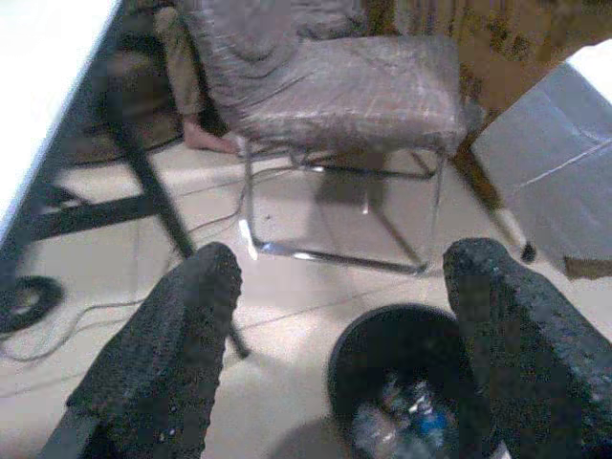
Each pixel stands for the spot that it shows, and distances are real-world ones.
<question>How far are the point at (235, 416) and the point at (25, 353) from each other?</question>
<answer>54.1 centimetres</answer>
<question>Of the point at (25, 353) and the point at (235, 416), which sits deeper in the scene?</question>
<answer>the point at (25, 353)</answer>
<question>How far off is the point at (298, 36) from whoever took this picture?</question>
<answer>96.6 centimetres</answer>
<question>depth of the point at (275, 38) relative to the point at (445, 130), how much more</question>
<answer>19.2 centimetres</answer>
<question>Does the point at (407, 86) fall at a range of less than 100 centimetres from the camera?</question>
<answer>yes</answer>
